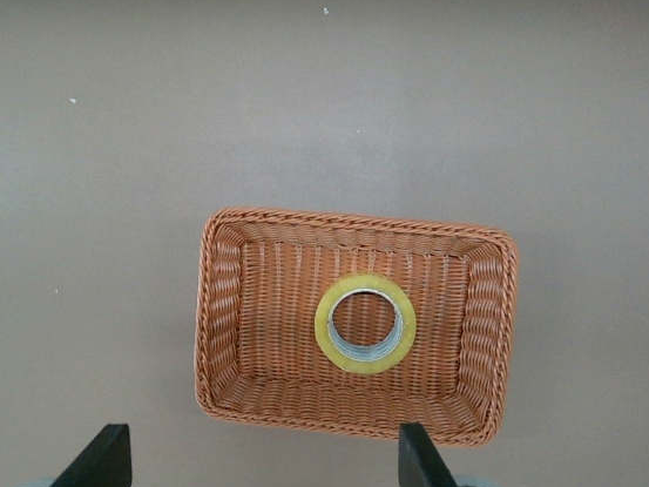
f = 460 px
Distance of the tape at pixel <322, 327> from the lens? Around 50.4 cm.
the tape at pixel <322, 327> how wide Around 11.2 cm.
